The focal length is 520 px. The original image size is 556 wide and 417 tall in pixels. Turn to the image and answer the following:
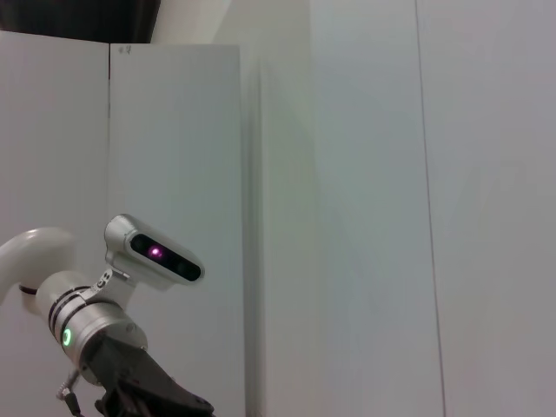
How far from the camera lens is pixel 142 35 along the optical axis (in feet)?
10.864

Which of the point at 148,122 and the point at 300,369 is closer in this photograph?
the point at 300,369

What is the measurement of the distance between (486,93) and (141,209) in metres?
0.995

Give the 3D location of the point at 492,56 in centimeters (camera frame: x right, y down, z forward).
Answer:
(23.8, -17.7, 60.8)

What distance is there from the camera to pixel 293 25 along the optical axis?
1196 mm

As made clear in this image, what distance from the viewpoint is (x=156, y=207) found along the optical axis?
1.393 metres

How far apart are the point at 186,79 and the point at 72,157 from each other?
1.201ft

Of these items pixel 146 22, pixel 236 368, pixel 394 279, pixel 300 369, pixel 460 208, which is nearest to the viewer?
pixel 460 208

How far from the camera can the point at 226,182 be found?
4.647ft

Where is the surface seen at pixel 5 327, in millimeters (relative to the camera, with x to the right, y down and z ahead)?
(-679, 284, 1296)

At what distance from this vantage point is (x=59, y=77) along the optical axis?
1.396 metres

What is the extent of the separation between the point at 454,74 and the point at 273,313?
79.7 cm

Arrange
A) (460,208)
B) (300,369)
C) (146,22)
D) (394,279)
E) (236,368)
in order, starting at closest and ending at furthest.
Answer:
1. (460,208)
2. (394,279)
3. (300,369)
4. (236,368)
5. (146,22)

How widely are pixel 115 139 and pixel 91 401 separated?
66.7 centimetres

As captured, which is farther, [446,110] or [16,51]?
[16,51]

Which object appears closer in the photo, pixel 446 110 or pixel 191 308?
pixel 446 110

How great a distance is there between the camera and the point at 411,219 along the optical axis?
0.748 m

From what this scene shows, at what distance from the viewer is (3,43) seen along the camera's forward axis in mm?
1360

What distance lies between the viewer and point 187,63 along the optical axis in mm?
1459

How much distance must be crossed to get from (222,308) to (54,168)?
56.6 centimetres

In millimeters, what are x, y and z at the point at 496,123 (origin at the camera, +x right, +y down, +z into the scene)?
(240, -98, 599)

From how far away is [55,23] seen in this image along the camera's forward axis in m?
3.563

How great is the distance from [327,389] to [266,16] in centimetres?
93.9
